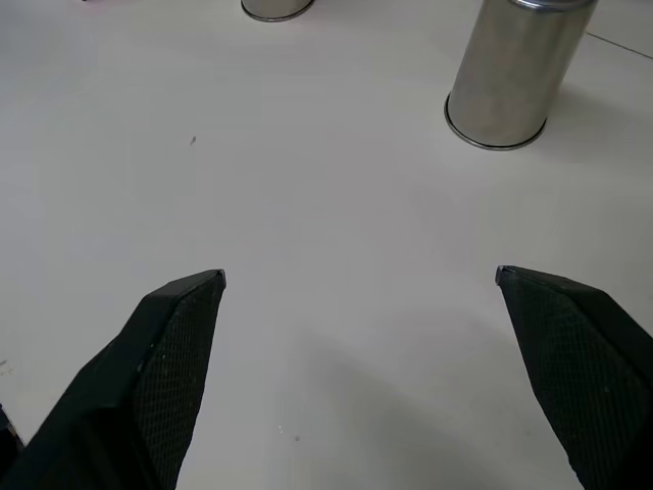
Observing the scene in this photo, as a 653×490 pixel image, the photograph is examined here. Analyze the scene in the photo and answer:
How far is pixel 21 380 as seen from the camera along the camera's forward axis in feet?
0.61

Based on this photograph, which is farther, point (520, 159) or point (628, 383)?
point (520, 159)

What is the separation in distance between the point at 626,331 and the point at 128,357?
0.08 metres

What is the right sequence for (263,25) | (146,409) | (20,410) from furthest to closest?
1. (263,25)
2. (20,410)
3. (146,409)

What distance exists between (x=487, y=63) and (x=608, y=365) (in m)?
0.19

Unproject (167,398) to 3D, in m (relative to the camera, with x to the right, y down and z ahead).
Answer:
(-0.026, 0.026, 0.067)

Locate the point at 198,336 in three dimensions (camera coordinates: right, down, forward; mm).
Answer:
(-25, 19, 82)

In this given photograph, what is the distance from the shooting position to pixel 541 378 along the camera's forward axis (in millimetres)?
83

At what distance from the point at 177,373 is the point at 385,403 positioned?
0.09 metres

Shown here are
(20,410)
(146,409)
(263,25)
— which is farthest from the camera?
(263,25)

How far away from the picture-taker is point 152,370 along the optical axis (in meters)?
0.06

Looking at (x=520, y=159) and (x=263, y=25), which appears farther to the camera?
(x=263, y=25)

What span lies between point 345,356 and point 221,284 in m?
0.07

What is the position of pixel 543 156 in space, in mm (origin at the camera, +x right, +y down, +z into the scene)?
(128, -51, 231)

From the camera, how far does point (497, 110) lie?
22.2cm

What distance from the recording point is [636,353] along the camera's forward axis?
6.2cm

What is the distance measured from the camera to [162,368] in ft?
0.21

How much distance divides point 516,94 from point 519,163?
39mm

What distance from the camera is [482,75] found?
21.4 cm

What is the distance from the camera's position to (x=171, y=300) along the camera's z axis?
7.5 cm

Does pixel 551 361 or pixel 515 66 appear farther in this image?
pixel 515 66

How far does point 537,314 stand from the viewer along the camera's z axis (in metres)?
0.09
